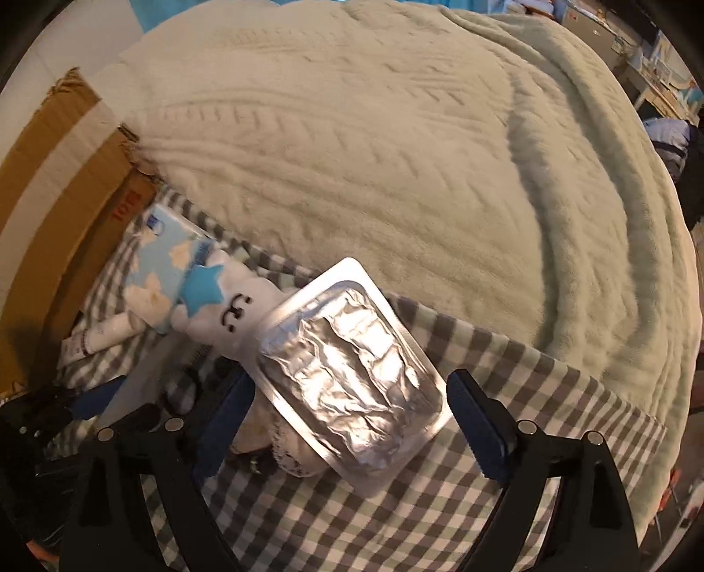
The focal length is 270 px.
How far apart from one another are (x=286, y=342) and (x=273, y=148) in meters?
0.118

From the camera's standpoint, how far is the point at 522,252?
0.405 ft

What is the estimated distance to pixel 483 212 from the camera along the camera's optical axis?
128mm

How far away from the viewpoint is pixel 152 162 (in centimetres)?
16.9

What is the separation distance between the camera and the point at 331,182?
13.7cm

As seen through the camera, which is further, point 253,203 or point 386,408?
point 253,203

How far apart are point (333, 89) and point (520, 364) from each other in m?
0.217

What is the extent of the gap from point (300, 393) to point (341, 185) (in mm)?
104

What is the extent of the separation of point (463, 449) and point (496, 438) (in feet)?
0.227

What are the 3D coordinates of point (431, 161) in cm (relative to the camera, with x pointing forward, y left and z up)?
(13.6, -4.5, 7.6)

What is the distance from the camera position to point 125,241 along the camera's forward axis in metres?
0.161

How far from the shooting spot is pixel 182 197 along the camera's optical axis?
16.1cm

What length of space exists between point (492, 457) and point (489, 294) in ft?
0.264

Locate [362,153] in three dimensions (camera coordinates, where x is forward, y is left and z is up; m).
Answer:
(0.137, -0.006, 0.079)

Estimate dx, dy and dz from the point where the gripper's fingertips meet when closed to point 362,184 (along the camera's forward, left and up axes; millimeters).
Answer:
(5, -5, 94)

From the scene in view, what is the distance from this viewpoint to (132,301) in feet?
0.452

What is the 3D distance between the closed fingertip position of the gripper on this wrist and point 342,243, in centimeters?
6.3

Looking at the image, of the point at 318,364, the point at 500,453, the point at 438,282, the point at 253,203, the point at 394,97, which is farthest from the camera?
the point at 394,97

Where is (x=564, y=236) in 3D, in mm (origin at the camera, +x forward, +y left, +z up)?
(118, -122, 34)

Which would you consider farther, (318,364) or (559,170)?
(559,170)

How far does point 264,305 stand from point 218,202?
0.089 meters

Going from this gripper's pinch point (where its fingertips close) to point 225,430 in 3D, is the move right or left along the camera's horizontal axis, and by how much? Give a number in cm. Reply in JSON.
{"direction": "left", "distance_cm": 4.3}

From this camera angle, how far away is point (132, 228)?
0.165 metres

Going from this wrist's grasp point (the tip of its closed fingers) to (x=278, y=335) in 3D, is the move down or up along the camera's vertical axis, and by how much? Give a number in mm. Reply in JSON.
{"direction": "up", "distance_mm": 21}

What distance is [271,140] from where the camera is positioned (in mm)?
144

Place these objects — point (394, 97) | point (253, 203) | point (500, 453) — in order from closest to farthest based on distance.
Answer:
point (500, 453) < point (253, 203) < point (394, 97)

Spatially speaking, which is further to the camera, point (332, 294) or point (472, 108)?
point (472, 108)
